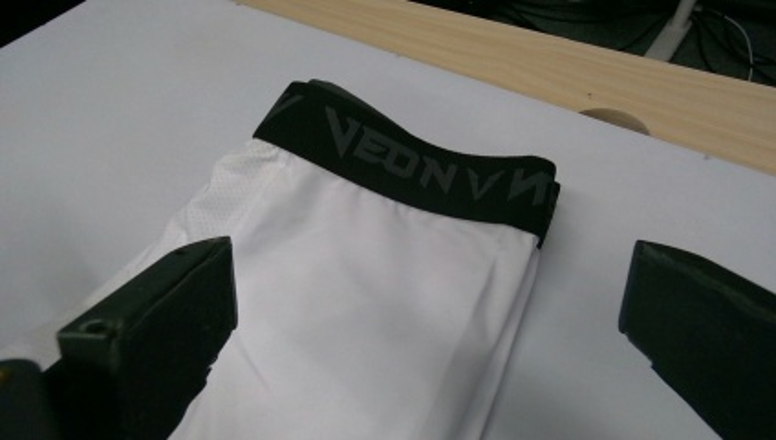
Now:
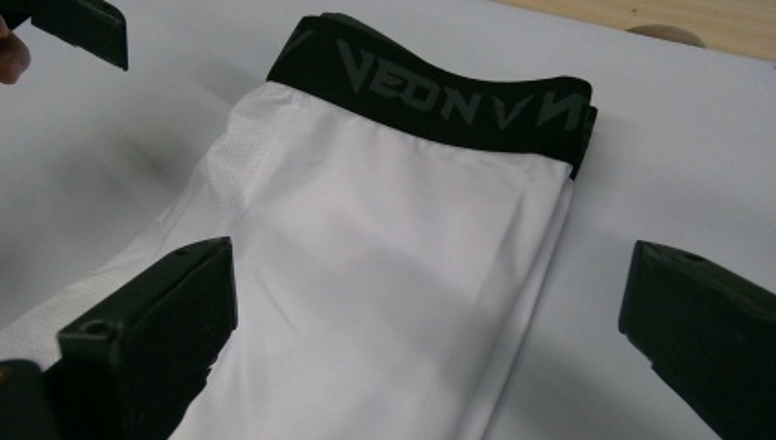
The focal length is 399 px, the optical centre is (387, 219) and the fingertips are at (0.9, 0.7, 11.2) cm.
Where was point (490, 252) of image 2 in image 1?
[464, 314]
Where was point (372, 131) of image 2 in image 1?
[354, 193]
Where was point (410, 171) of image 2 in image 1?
[390, 233]
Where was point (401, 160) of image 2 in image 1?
[381, 223]
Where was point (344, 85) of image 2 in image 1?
[330, 148]
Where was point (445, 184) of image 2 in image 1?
[423, 247]
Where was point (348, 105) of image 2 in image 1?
[333, 168]
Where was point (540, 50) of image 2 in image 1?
[510, 126]
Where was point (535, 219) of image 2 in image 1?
[506, 285]
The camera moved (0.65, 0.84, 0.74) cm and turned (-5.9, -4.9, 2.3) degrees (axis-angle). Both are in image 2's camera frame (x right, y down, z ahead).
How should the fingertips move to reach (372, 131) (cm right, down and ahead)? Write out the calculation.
Same point in image 1: (354, 193)
Lens distortion: small
Corrected for the turn = (354, 193) rotated by (5.9, 4.9, -2.3) degrees = (386, 152)
Parallax in y = 152 - 131 = 21 px
Pixels from centre = 152 - 219 = -67 px
Depth = (focal length · move down - pixels from centre · move ahead) / parallax = (399 · 0.84 - (-67) · 0.74) / 21 = (335.16 - (-49.58)) / 21 = 384.74 / 21 = 18.3 cm
Right of the camera = (x - centre x) · depth / focal length = (372 - 387) · 18.3 / 399 = -0.7 cm
Down from the camera = (y - centre y) · depth / focal length = (131 - 219) · 18.3 / 399 = -4.0 cm
Offset = (right, down, depth) - fingertips = (-0.7, -4.0, 18.3) - (0.9, 0.7, 11.2) = (-1.6, -4.7, 7.1) cm
Is that point where the fingertips would close? no
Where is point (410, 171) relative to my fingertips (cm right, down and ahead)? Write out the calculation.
Same point in image 1: (390, 233)
Lens distortion: small
Corrected for the turn = (390, 233) rotated by (5.9, 4.9, -2.3) degrees = (424, 191)
Parallax in y = 191 - 171 = 20 px
Pixels from centre = 191 - 219 = -28 px
Depth = (focal length · move down - pixels from centre · move ahead) / parallax = (399 · 0.84 - (-28) · 0.74) / 20 = (335.16 - (-20.72)) / 20 = 355.88 / 20 = 17.8 cm
Right of the camera = (x - centre x) · depth / focal length = (410 - 387) · 17.8 / 399 = 1.0 cm
Down from the camera = (y - centre y) · depth / focal length = (171 - 219) · 17.8 / 399 = -2.1 cm
Offset = (right, down, depth) - fingertips = (1.0, -2.1, 17.8) - (0.9, 0.7, 11.2) = (0.1, -2.8, 6.6) cm
Is that point where the fingertips would close? no
